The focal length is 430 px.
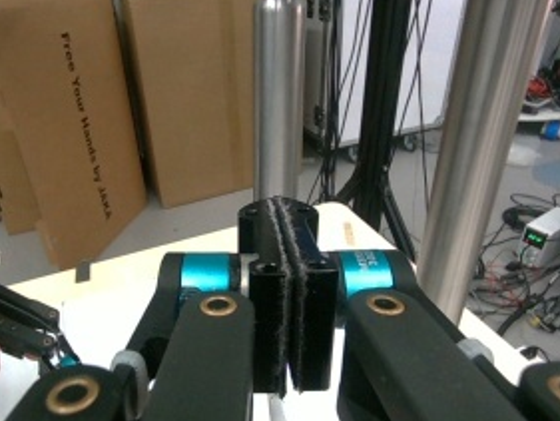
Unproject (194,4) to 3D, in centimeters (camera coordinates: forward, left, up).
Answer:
(159.5, 32.2, 76.5)

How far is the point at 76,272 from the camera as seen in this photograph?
0.612 meters

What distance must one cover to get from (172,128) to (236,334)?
179.2cm

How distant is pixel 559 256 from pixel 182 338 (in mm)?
1829

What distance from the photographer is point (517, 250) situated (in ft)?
5.659

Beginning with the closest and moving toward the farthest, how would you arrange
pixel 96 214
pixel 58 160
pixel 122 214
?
pixel 58 160, pixel 96 214, pixel 122 214

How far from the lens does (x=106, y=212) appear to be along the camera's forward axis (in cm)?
162.9

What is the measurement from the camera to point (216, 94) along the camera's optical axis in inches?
70.82

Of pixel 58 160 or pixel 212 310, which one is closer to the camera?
pixel 212 310

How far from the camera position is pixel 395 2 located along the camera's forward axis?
1.240m

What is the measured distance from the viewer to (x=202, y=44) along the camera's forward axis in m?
1.674

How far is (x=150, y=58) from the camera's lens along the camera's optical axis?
1589 mm

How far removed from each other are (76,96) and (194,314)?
152.7 centimetres

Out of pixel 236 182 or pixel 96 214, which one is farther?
pixel 236 182

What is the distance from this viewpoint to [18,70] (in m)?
1.130

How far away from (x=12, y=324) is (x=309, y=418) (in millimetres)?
275

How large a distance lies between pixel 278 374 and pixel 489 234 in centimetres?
195.5

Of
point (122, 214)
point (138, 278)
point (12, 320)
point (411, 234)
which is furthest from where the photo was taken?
point (411, 234)

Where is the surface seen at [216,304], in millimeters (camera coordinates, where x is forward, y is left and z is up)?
(70, 11, -15)

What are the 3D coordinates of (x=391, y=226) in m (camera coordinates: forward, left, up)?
(1.580, -0.386, -0.057)

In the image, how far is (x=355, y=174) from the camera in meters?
1.565

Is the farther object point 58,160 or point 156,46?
point 156,46

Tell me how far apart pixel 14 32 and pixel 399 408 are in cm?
136.1
